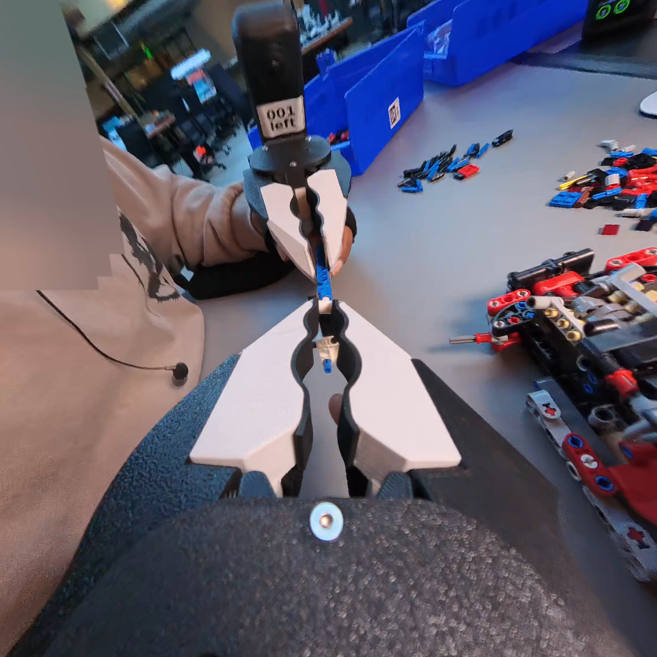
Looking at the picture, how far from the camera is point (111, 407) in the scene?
0.674ft

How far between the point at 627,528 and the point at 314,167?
0.28m

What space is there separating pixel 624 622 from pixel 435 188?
354 millimetres

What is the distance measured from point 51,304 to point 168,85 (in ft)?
19.89

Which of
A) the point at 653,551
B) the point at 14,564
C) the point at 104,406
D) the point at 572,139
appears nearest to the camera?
the point at 653,551

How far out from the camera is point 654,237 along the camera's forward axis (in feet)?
0.59

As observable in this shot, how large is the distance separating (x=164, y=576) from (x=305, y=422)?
38mm

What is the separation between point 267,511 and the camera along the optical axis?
5.1cm

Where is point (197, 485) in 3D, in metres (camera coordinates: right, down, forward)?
(-0.028, 0.033, 0.058)

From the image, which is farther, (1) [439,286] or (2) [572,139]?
(2) [572,139]

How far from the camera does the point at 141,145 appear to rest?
292.5 cm

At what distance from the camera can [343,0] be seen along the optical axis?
4619mm

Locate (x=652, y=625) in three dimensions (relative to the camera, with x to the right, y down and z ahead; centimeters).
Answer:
(11.2, 10.3, 9.5)

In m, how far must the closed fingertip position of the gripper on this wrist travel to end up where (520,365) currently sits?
0.12

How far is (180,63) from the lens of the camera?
185.09 inches

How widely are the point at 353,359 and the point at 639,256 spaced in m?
0.18

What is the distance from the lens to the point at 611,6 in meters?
0.37

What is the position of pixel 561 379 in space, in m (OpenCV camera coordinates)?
(0.121, 0.027, 0.143)

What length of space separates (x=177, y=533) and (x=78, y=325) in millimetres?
218

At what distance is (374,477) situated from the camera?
0.07m

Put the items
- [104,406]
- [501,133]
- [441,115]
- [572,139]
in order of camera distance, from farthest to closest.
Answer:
[441,115], [501,133], [572,139], [104,406]

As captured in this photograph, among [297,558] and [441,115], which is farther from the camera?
[441,115]

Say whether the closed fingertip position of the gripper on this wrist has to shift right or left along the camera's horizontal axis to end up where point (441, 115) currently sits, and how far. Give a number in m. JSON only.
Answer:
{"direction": "right", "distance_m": 0.185}

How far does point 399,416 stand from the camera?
0.07 m

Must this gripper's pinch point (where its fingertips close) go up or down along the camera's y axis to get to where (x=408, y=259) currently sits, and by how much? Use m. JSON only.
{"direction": "up", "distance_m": 0.052}

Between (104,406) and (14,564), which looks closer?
(14,564)

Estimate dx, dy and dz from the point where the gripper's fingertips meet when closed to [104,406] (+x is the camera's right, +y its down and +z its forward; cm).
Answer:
(-16.4, 7.1, 4.9)
